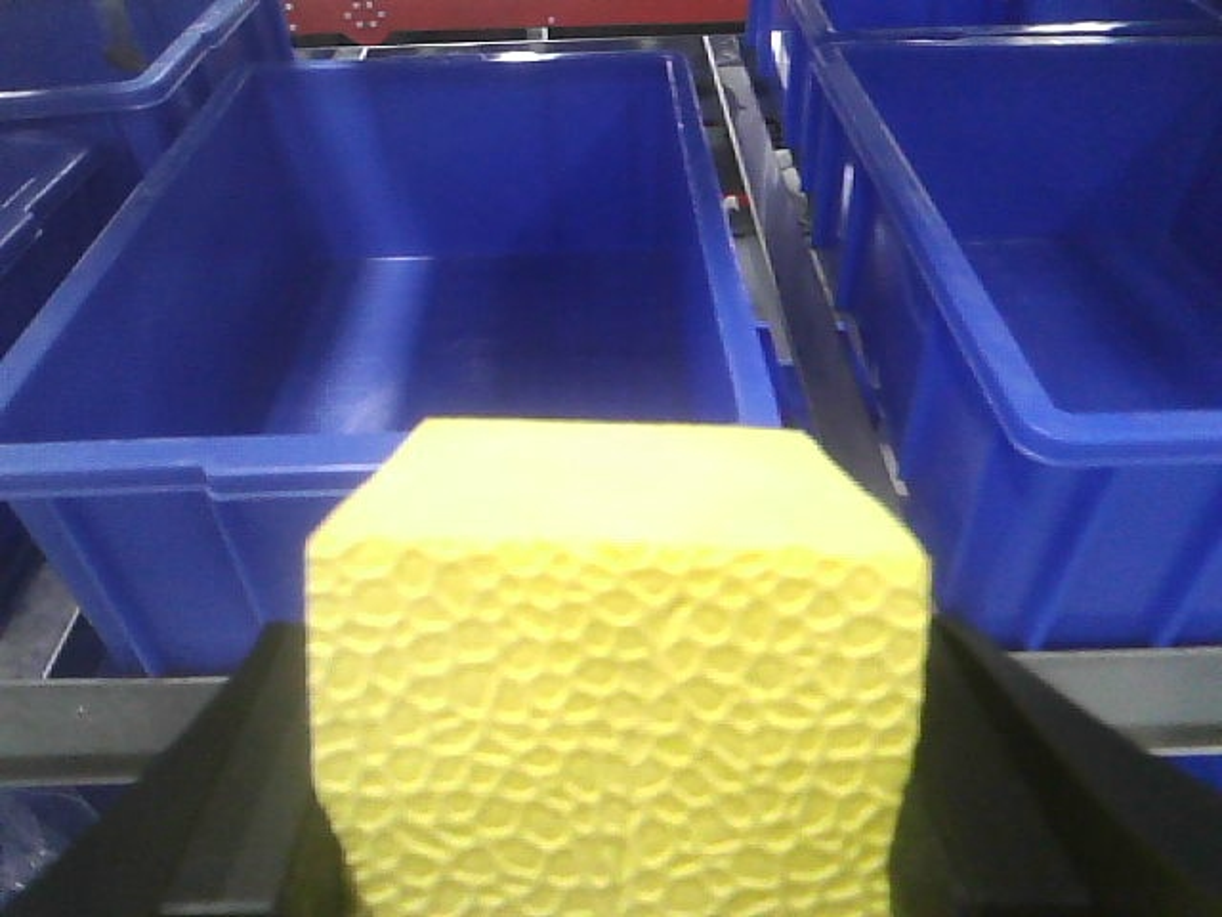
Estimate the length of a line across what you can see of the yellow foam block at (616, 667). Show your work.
Actual size ≈ 5.4 cm
Edge pixels: (306, 667), (925, 667)
Size in the image = 925 − 306 = 619 px
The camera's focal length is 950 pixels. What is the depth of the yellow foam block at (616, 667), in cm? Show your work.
Distance from the camera = focal length × actual size ÷ size in the image = 950 × 5.4 ÷ 619 = 8.3 cm
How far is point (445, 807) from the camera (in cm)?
8.7
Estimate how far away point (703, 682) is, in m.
0.083
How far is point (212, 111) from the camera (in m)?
0.664
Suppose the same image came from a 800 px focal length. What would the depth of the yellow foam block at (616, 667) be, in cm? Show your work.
Distance from the camera = focal length × actual size ÷ size in the image = 800 × 5.4 ÷ 619 = 7.0 cm
